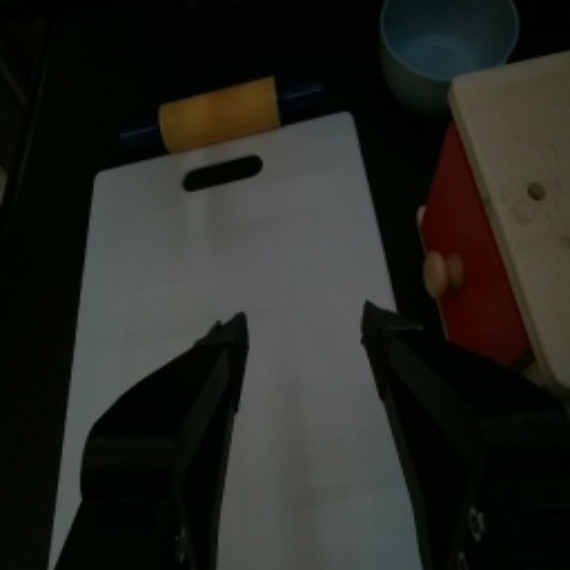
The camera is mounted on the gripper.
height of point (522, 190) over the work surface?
0.10m
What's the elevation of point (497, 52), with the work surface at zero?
0.03m
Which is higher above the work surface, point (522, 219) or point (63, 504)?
point (522, 219)
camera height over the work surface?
0.25m
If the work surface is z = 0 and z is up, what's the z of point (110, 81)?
0.00m
